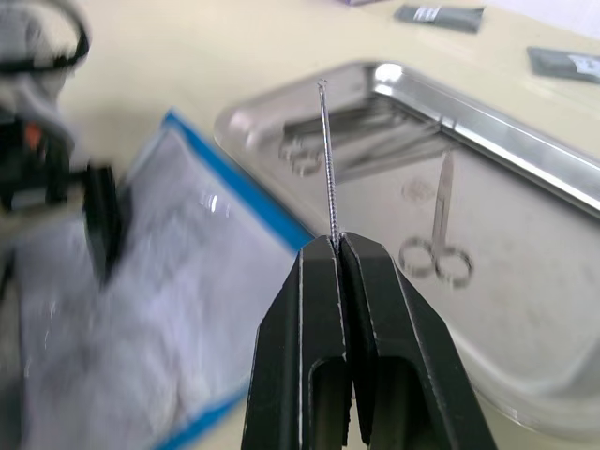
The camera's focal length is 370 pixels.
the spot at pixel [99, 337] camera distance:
0.187 m
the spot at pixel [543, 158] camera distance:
0.258 m
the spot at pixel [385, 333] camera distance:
0.060 m
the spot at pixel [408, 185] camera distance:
0.274 m
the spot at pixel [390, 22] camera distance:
0.530 m
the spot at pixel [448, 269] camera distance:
0.223 m
